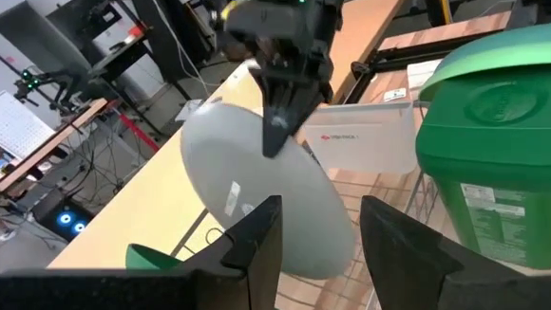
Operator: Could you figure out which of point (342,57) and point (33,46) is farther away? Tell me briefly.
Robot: Point (33,46) sits farther back.
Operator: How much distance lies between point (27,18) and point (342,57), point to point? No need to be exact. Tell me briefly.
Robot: I get 3847 mm.
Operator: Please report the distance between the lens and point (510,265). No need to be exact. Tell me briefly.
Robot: It's roughly 354 mm from the lens.
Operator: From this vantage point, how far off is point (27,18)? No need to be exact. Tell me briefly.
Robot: It's roughly 3358 mm from the lens.
